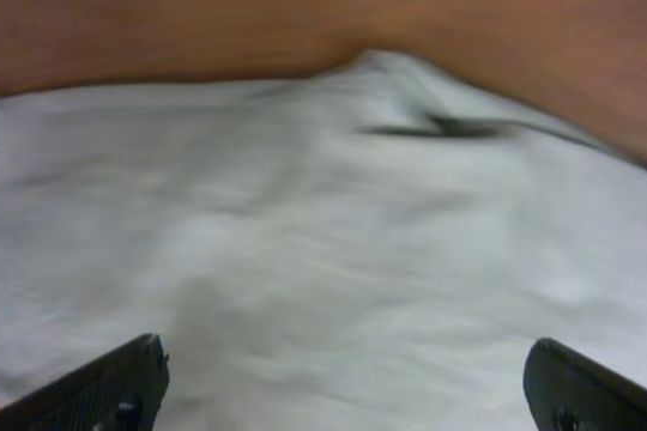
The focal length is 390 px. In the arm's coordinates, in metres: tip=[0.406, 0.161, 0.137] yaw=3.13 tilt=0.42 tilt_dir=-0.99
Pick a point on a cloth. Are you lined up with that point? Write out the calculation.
Cloth: at (350, 263)
Where the gripper would land: (406, 251)
Error right in the image ≈ -0.035 m
Error up in the image ≈ -0.009 m
Image right, in the arm's axes = (cos(yaw), sin(yaw)) = (cos(3.13), sin(3.13)) = (-1.000, 0.012)
Image up, in the arm's axes = (-sin(yaw), cos(yaw)) = (-0.012, -1.000)
Move = error right · image right + error up · image up = -0.035 · (-1.000, 0.012) + (-0.009) · (-0.012, -1.000) = (0.035, 0.009) m
New position = tip + move = (0.406, 0.161) + (0.035, 0.009) = (0.441, 0.170) m
Length of the move = √(0.035² + 0.009²) = 0.036 m
Lined up (within 0.02 m)? 0.036 ≥ 0.02, so no
